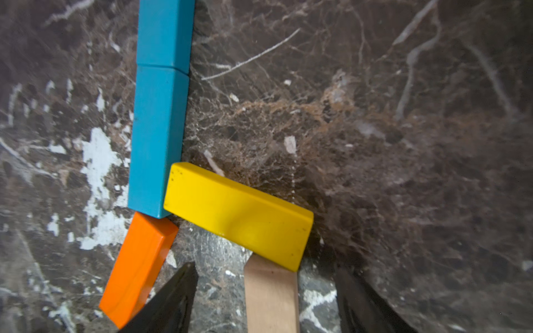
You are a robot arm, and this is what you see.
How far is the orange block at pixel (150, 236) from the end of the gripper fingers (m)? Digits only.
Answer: 0.085
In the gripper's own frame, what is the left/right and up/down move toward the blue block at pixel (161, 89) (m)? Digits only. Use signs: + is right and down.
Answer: (-0.064, -0.076)
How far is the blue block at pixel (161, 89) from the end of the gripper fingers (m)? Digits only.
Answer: 0.115
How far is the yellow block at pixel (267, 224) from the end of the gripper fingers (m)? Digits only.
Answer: 0.022
